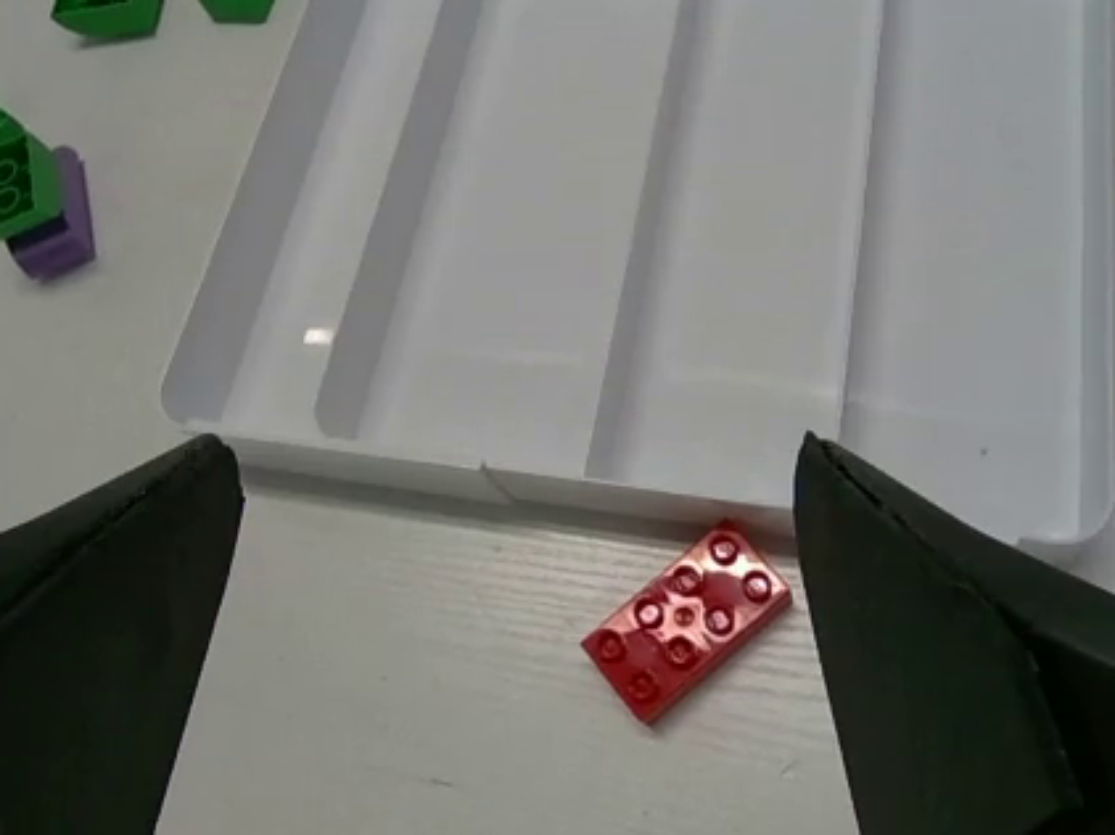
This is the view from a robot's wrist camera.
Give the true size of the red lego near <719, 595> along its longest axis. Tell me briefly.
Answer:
6.3 cm, roughly.
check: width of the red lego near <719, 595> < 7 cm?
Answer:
yes
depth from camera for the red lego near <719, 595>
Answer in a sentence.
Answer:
I'd estimate 33.4 cm.
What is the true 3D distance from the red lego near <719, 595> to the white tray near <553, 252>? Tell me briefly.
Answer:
Roughly 15.7 cm in a straight line.
